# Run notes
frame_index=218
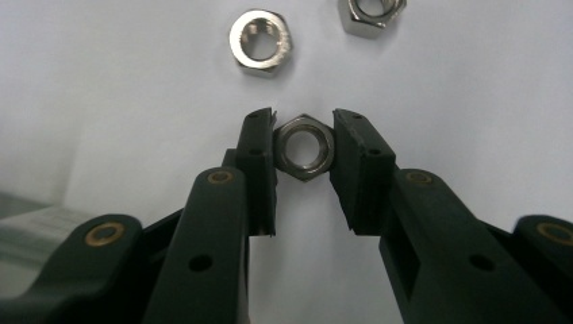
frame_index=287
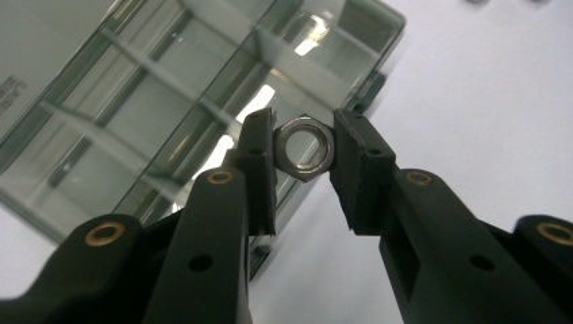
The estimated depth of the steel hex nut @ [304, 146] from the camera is 18.8 cm.
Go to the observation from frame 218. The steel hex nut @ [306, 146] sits 10.8 cm from the camera.
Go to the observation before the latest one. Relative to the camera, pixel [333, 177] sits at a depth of 10.7 cm.
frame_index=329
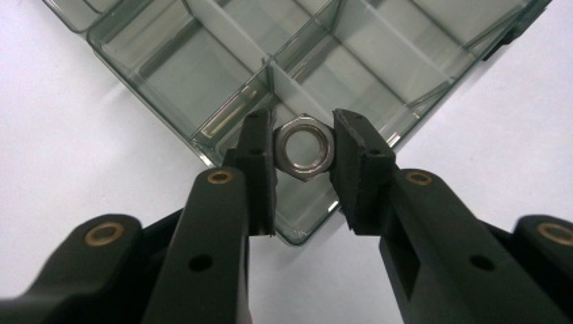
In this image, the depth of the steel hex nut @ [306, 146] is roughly 16.3 cm.
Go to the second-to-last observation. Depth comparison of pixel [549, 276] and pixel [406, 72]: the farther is pixel [406, 72].
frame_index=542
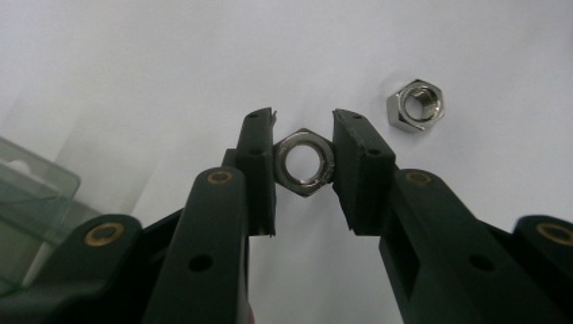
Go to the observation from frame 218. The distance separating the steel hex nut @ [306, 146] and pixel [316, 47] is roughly 4.0 cm.
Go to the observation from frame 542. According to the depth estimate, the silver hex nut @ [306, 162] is 13.7 cm from the camera.
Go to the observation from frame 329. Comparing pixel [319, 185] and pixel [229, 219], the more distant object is pixel [319, 185].
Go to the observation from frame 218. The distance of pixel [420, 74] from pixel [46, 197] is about 15.6 cm.
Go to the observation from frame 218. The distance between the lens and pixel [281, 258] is 11.8 cm.
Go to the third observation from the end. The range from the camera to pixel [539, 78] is 19.6 cm.
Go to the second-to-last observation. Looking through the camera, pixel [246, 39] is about 14.7 cm away.
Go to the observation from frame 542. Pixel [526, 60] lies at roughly 14.1 cm from the camera.
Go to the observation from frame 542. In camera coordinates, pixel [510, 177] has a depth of 14.0 cm.
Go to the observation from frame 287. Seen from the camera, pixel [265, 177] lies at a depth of 8.4 cm.
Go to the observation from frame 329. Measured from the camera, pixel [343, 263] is 16.0 cm away.
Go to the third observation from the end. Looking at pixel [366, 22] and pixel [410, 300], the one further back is pixel [366, 22].
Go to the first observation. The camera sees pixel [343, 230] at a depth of 11.8 cm.
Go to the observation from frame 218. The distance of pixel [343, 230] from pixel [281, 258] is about 2.7 cm.
